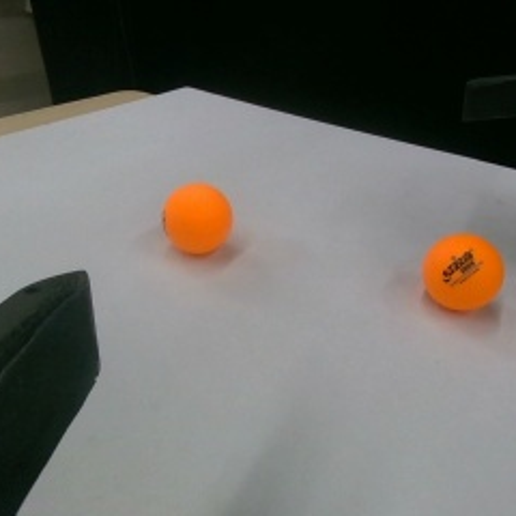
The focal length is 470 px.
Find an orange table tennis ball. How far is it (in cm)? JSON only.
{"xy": [463, 271], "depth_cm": 22.6}
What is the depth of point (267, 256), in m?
0.28
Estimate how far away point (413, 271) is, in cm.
28.1
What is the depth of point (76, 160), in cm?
37.2
